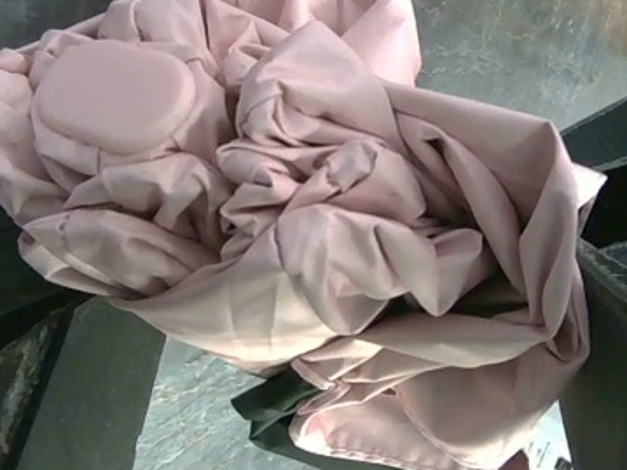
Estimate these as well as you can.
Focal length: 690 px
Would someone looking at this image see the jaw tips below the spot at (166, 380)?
No.
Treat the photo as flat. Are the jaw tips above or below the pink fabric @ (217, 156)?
The jaw tips appear below the pink fabric @ (217, 156) in the photo.
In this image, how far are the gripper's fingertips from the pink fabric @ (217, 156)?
6.6 cm away.
